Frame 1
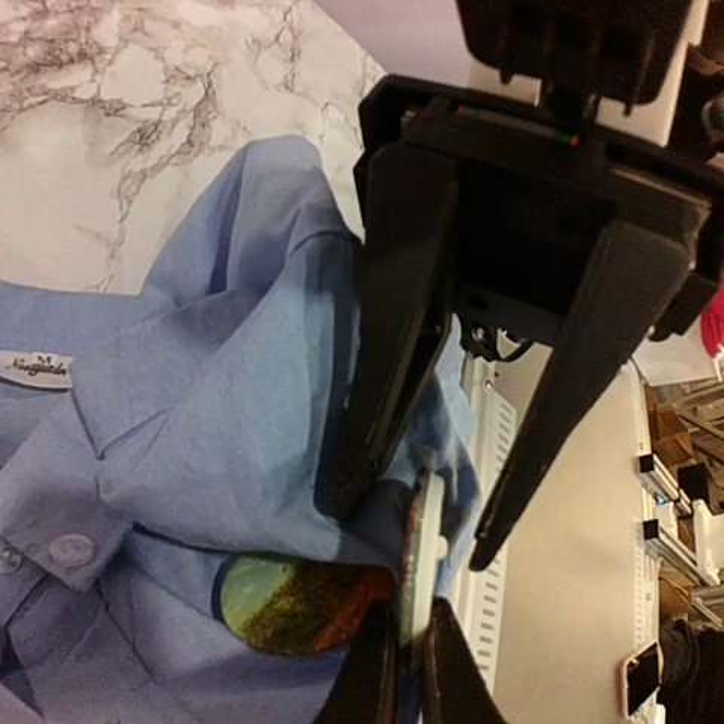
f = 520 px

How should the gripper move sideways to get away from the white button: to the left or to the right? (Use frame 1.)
right
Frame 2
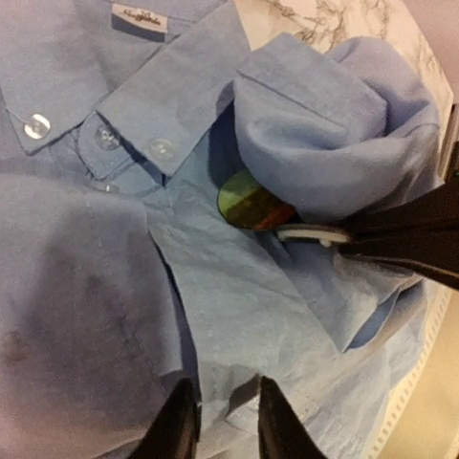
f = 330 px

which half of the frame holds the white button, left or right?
left
